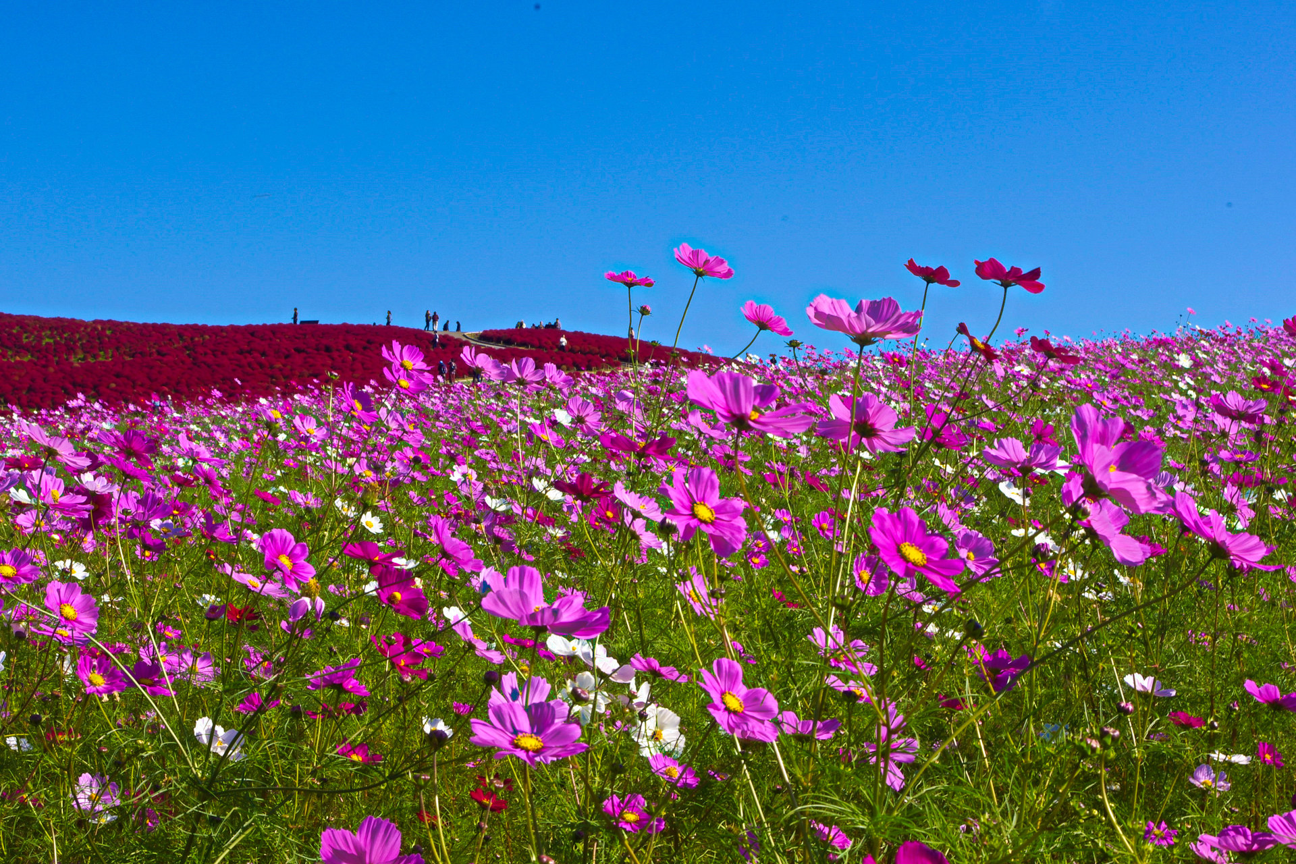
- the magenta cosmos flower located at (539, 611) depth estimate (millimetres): 512
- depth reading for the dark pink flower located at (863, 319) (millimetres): 577
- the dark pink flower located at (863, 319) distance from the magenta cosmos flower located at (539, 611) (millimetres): 269
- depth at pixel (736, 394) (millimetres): 534
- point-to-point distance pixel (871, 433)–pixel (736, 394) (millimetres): 106
